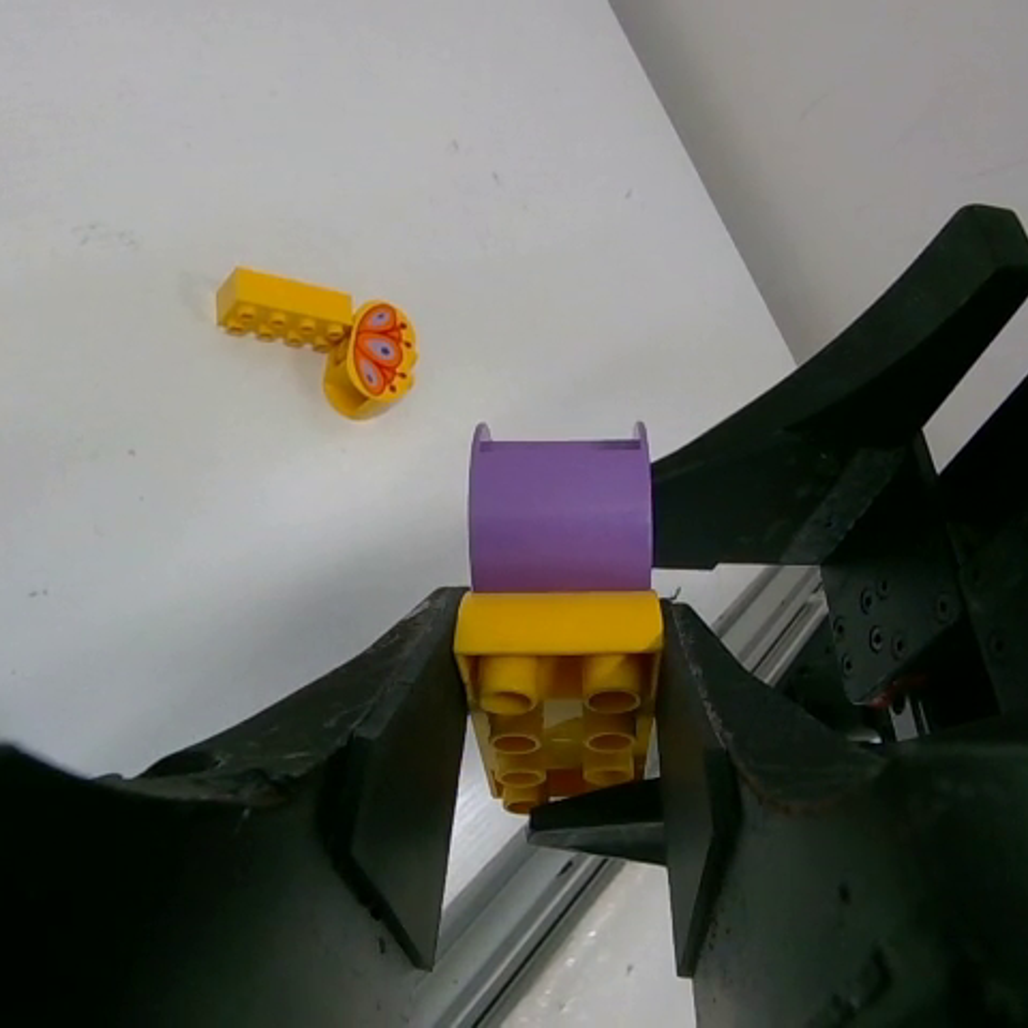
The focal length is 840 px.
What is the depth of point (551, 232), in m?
0.645
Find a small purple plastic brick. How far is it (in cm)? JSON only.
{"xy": [560, 512], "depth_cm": 14.5}
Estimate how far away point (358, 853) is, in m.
0.078
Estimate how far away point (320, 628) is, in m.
0.437
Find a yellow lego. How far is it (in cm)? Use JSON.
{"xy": [369, 352], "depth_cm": 46.6}
